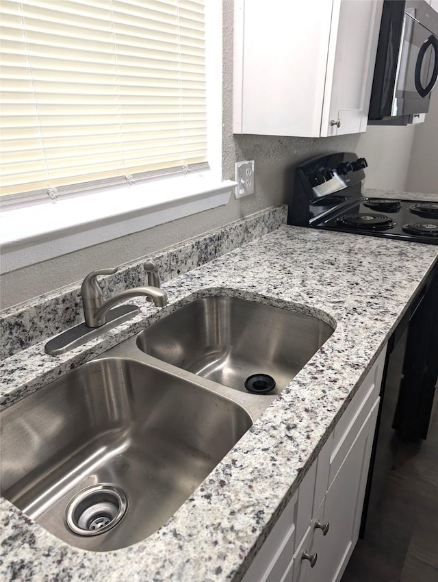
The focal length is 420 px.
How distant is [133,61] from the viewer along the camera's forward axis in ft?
3.60

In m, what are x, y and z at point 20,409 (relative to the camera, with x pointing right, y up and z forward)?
(-0.39, -0.23, 0.83)

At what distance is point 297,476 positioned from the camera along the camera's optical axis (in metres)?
0.62

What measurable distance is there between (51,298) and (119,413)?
318mm

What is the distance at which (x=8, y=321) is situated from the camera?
90 cm

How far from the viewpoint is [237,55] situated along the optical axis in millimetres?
1344

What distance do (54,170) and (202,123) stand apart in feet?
1.93

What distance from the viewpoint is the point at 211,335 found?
1.33m

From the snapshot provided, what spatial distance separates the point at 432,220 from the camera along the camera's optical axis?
187 cm

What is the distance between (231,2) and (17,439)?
4.37ft

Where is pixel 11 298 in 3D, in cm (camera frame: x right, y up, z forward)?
(-46, -2, 93)

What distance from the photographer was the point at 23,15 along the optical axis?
85cm

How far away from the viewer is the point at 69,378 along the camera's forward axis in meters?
0.92

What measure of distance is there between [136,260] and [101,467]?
0.56 meters

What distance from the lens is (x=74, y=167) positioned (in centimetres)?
103

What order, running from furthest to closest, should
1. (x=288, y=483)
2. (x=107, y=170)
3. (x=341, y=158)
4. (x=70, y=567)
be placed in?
1. (x=341, y=158)
2. (x=107, y=170)
3. (x=288, y=483)
4. (x=70, y=567)

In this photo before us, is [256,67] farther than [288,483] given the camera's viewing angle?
Yes

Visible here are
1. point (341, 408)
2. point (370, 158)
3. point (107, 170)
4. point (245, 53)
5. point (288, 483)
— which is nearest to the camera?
point (288, 483)

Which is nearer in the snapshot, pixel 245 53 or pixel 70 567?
pixel 70 567

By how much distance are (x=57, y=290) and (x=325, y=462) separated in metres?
0.72

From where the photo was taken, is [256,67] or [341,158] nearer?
[256,67]

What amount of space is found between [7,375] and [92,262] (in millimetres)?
361

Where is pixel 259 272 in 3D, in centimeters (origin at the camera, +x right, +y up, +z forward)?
(13, 6, 135)
